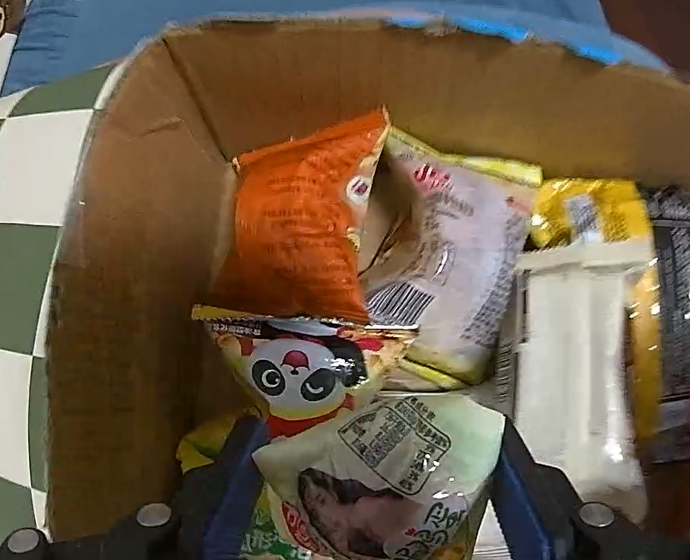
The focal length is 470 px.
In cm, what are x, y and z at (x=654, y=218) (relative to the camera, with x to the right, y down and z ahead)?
(14.7, -3.1, 18.7)

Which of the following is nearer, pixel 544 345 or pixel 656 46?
pixel 544 345

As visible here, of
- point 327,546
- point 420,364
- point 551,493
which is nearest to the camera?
point 551,493

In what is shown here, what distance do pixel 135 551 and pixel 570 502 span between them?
7.8 cm

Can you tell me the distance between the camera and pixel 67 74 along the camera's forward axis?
63.9 centimetres

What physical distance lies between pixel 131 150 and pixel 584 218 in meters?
0.193

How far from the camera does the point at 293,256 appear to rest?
0.168 meters

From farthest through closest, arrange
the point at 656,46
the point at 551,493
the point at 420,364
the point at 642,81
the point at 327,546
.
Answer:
the point at 656,46 → the point at 420,364 → the point at 642,81 → the point at 327,546 → the point at 551,493

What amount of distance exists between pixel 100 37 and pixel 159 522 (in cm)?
84.3

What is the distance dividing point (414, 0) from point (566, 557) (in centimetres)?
79.9

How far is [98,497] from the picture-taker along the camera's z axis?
0.417 feet

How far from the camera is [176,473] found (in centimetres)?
18.1

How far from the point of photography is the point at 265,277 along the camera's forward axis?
0.577 ft

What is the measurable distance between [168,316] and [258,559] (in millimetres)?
105

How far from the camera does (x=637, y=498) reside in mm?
135

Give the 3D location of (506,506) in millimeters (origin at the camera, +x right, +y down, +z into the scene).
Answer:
(33, 47, 85)

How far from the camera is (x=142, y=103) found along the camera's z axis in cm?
14.9

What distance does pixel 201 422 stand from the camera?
0.659 feet

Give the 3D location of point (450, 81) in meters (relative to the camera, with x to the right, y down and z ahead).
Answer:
(0.039, -0.076, 0.163)

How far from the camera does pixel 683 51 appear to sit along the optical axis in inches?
49.83

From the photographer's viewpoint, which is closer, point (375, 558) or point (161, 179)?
point (375, 558)

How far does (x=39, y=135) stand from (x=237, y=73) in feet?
0.531

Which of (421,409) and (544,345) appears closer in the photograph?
(421,409)
